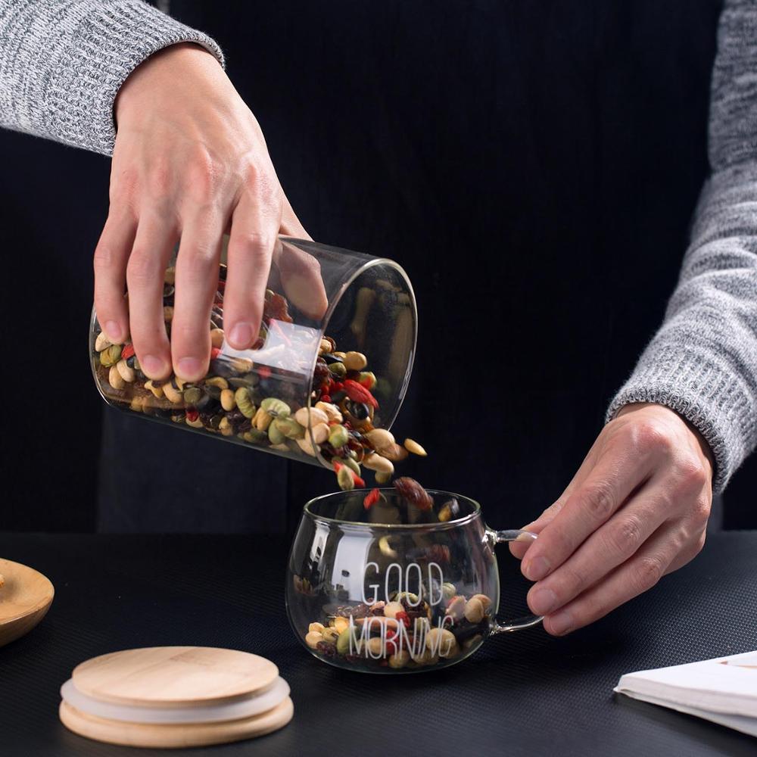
1000 millimetres: is the glass canister farther than that from the camera? Answer yes or no.
=> No
which is deeper the spot at pixel (110, 38) or the stacked lid located at (175, 696)
=> Looks like the spot at pixel (110, 38).
whether the round wooden lid located at (174, 733) is farther from the viewer than the spot at pixel (658, 553)
Answer yes or no.
=> No
How far does the camera sit from the jar rim located at (338, 298)?
=> The jar rim located at (338, 298) sits about 745 millimetres away.
